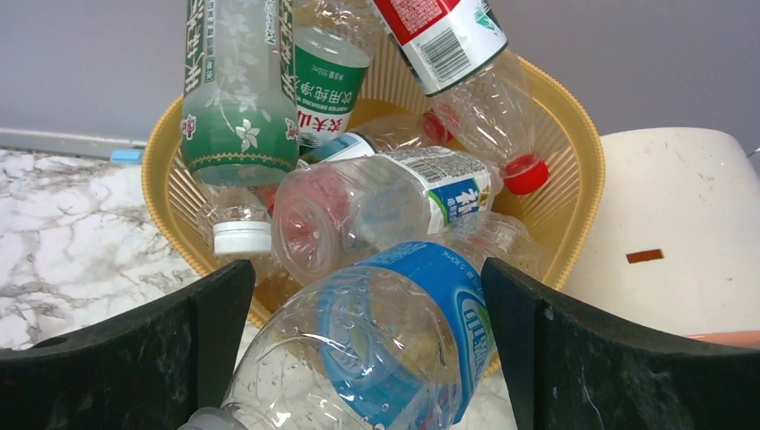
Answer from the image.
Would the gripper still be short of the red cap located at (523,183) after advancing 53 mm in the direction it points? Return JSON. Answer: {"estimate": true}
gap between jaw tips and the blue label located at (381,390) (millimetres)? Return JSON. Answer: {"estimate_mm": 56}
can u tell if the red cap located at (523,183) is left or right of gripper
Return JSON. Answer: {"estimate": "right"}
